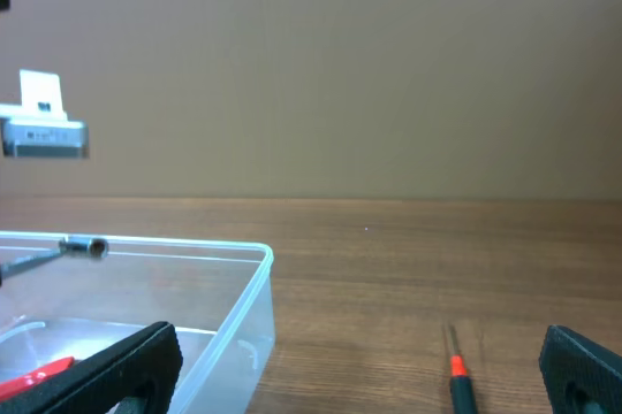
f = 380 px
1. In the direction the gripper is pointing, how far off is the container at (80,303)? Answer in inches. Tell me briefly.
Roughly 8.8 in ahead of the tips.
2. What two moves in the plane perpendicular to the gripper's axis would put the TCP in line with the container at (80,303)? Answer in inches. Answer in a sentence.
It's 11.2 in left and 6.8 in down.
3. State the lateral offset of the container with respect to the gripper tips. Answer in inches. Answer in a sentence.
I'd say 11.2 in left.
